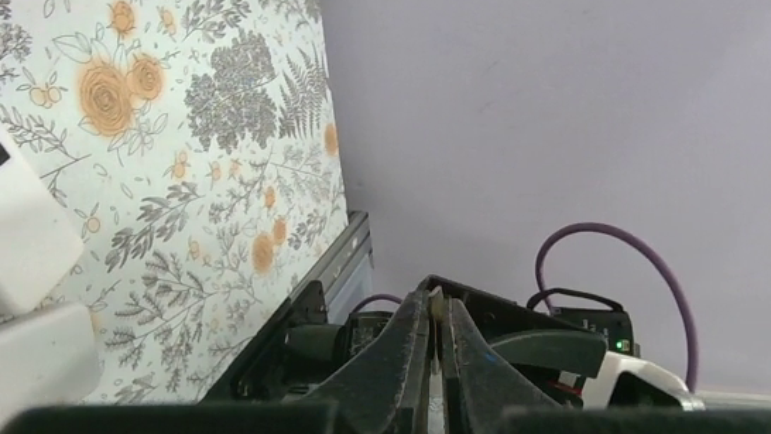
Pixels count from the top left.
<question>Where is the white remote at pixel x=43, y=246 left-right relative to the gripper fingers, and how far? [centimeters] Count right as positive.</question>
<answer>-19.8</answer>
